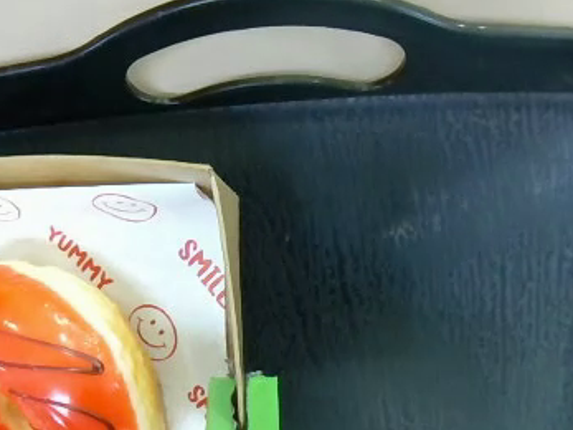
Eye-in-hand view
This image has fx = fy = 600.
1. The glossy red donut @ (25,381) vs the black tray @ (443,272), which is nearer the lens?
Options: the black tray | the glossy red donut
the glossy red donut
2. Is pixel (568,358) or is the paper-lined box @ (32,179) the farther one from the camera?
Options: the paper-lined box @ (32,179) | pixel (568,358)
pixel (568,358)
3. Assess if pixel (15,334) is at a larger distance from the camera than pixel (350,205).
Options: No | Yes
No
4. Tell me whether pixel (431,379) is closer to the camera than pixel (507,65).
Options: Yes | No
No
